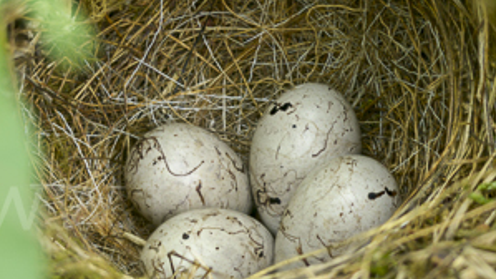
Q1. wondering how long the white egg with dark markings seen at (297,143) is
In meters, please.
A1. 0.022 m

